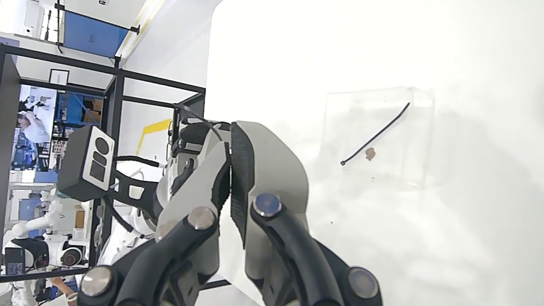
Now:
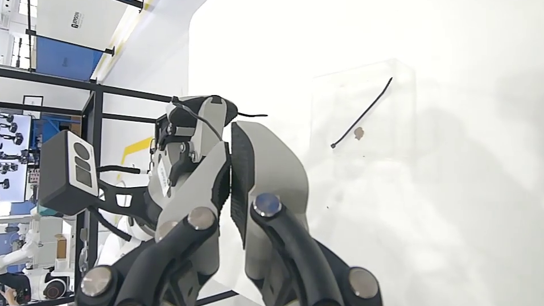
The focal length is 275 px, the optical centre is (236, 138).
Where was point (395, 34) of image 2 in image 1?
[419, 56]
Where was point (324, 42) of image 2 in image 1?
[344, 53]
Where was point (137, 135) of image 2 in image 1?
[157, 116]
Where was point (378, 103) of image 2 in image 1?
[393, 126]
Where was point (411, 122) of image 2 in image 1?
[425, 151]
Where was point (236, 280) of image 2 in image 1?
[238, 277]
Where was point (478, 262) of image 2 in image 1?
[474, 303]
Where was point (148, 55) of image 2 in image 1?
[172, 36]
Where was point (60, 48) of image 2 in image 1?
[87, 24]
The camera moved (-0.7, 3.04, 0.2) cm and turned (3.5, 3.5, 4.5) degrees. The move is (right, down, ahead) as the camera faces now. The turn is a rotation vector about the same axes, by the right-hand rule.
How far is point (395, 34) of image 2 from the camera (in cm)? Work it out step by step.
Same point in image 1: (419, 56)
Lens distortion: too large to triangulate
Depth by eye ≈ 28.2 cm
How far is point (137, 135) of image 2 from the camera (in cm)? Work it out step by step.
Same point in image 1: (157, 116)
Lens distortion: small
With the camera's turn undone = (157, 116) rotated by (-3.5, -3.5, -4.5) degrees = (138, 140)
Disparity in y = 140 - 135 = 5 px, too small to triangulate
Depth by eye ≈ 305.7 cm
